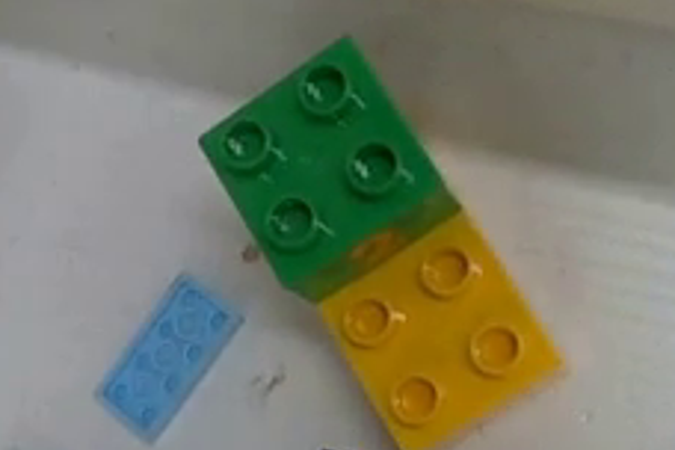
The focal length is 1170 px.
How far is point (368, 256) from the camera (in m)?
0.198
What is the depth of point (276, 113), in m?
0.197
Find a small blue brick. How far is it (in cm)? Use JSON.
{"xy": [164, 365], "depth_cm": 23.8}
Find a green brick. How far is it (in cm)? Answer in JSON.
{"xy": [321, 161], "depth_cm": 19.3}
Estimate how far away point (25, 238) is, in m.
0.254
